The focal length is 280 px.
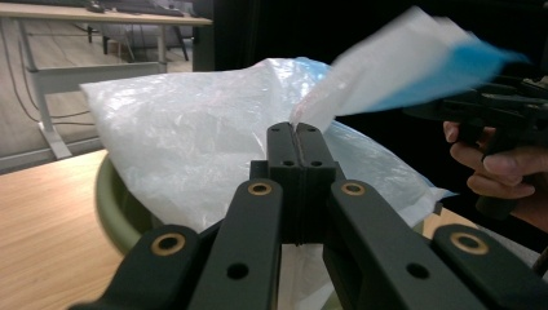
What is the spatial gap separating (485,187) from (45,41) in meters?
4.529

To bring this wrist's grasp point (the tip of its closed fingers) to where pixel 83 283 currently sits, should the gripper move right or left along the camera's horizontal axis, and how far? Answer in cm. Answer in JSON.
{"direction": "left", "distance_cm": 21.5}

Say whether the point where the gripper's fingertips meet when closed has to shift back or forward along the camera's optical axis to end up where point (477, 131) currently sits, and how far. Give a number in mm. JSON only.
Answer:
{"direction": "forward", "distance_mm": 114}

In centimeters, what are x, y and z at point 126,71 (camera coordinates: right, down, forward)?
(-96.9, -54.6, 182.7)

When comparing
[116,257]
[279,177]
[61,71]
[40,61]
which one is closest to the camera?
[279,177]

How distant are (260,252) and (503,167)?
0.217m

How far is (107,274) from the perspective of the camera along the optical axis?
32.1cm

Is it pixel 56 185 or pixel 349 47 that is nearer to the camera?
pixel 56 185

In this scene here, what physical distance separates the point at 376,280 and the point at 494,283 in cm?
2.1

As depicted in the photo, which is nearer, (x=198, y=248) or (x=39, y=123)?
(x=198, y=248)

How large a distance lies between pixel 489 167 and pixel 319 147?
17.3 centimetres

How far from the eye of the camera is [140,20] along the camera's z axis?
54.24 inches

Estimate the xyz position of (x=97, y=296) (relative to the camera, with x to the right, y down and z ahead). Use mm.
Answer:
(-189, 152, 299)

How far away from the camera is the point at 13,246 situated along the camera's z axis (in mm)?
335

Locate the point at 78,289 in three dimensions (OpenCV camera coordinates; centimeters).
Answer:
(-21.2, 14.6, 30.1)

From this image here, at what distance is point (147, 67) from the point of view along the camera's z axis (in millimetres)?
1931

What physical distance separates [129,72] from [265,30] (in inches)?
38.14

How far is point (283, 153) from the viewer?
95 millimetres

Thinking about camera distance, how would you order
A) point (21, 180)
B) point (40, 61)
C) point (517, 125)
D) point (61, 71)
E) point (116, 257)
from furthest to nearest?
1. point (40, 61)
2. point (61, 71)
3. point (21, 180)
4. point (116, 257)
5. point (517, 125)

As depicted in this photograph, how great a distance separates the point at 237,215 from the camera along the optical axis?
6.6 centimetres

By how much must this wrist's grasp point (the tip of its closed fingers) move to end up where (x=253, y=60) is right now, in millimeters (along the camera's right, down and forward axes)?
(-120, -548, 1523)

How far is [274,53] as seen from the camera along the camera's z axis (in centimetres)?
164.2

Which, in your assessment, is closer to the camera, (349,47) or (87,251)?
(87,251)

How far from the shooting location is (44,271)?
1.025 ft

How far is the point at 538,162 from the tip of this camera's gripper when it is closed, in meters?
0.196

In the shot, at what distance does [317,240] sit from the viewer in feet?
0.312

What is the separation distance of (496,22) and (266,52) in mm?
1063
